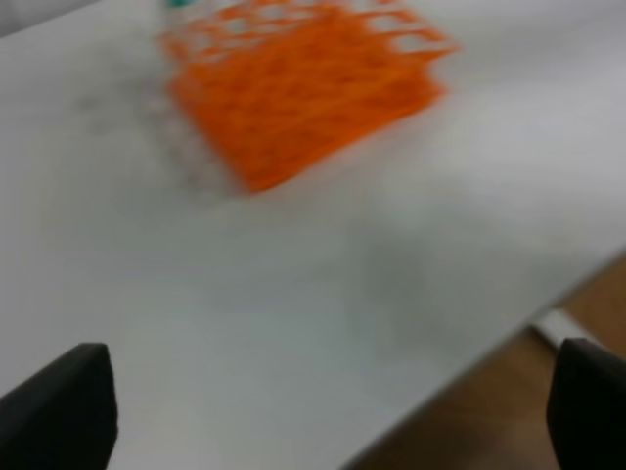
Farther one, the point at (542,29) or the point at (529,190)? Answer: the point at (542,29)
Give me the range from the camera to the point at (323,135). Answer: 0.469 m
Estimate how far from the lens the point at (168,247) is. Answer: 0.426 m
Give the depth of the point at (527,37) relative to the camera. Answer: 0.592 m
